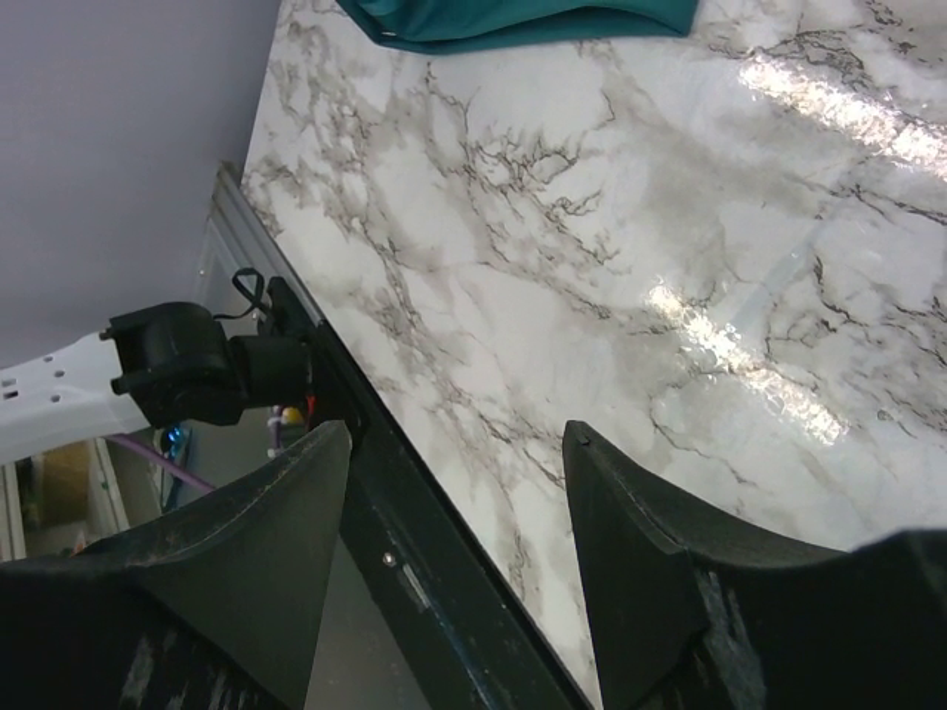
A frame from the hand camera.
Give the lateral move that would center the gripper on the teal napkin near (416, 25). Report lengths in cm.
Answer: Left by 2.9cm
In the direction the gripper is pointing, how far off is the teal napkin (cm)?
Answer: 30.3cm
